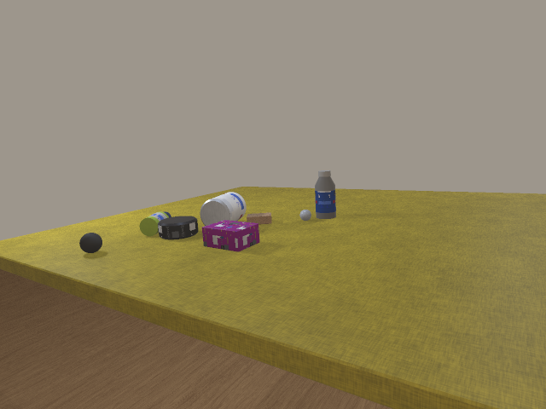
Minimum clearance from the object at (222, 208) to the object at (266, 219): 0.9 cm
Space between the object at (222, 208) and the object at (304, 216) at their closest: 13.6 cm
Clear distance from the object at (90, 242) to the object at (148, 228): 9.9 cm
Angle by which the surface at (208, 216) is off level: 90°
